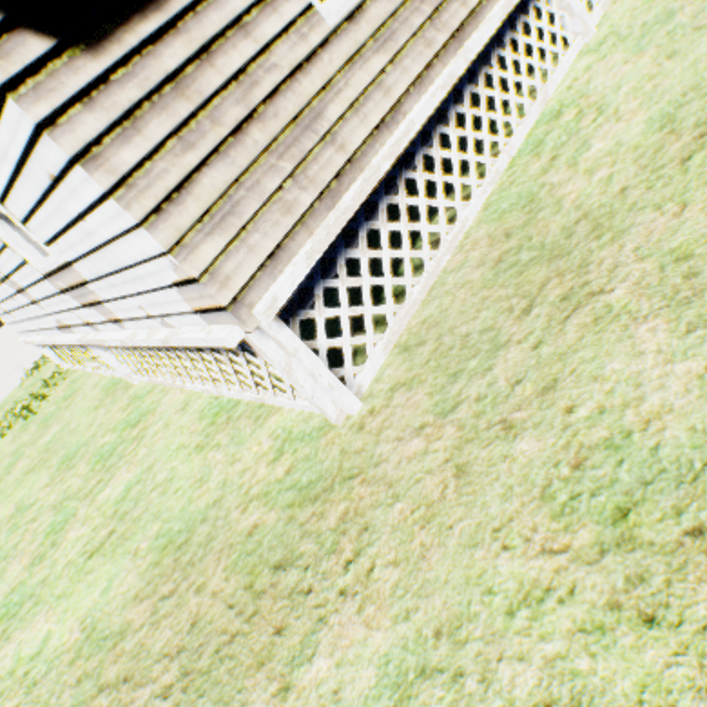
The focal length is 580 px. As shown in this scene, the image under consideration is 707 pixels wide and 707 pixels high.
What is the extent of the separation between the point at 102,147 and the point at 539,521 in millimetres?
2916

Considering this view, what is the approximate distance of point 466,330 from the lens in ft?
13.0

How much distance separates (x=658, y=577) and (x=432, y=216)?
3.94m

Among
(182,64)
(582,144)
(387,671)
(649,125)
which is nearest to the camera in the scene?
(387,671)

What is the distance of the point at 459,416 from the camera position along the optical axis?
3466 mm

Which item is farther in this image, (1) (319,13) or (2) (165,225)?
(1) (319,13)

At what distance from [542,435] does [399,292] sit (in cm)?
223

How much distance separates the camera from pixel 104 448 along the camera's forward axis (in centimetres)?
713

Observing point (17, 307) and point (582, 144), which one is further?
point (17, 307)

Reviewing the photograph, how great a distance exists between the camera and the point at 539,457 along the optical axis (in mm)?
2916

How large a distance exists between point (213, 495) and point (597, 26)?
20.4 feet

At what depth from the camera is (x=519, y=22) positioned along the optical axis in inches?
212

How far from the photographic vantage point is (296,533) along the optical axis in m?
3.72

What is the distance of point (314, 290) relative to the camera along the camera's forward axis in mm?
4033

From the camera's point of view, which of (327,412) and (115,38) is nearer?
(115,38)

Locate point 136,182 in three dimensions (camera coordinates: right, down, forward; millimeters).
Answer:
(-1243, -989, 3177)

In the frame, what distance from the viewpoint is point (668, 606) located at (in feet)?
7.13

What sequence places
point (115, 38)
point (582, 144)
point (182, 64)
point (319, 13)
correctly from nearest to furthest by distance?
point (115, 38) < point (182, 64) < point (319, 13) < point (582, 144)

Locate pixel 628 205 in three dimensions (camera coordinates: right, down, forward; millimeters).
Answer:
(1770, -973, 3729)

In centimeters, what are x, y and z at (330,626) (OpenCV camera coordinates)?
(-12, 133, 308)

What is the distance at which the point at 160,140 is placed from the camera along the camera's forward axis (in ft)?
10.7

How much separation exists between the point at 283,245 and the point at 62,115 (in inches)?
58.8

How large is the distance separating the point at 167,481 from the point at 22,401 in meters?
9.41
